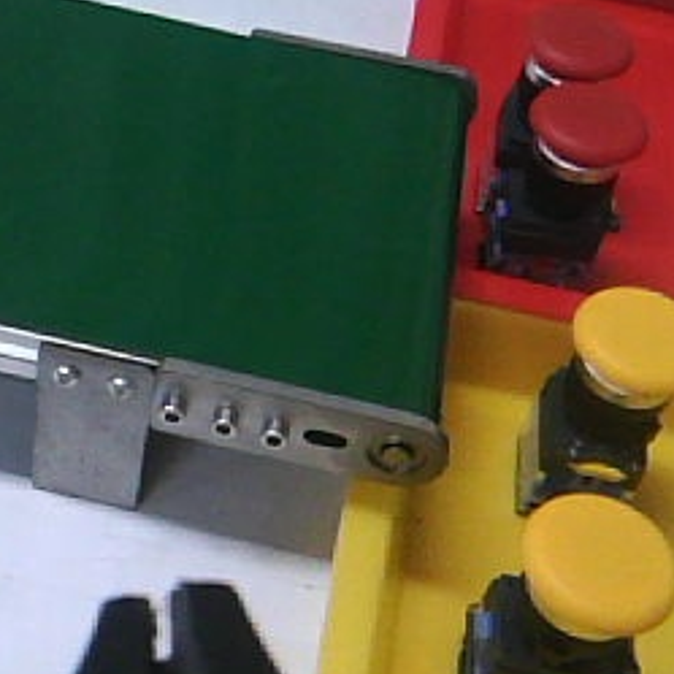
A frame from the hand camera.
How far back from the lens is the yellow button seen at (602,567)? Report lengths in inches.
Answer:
About 12.5 in
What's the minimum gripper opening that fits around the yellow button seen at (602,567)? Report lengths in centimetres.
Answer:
About 3.5 cm
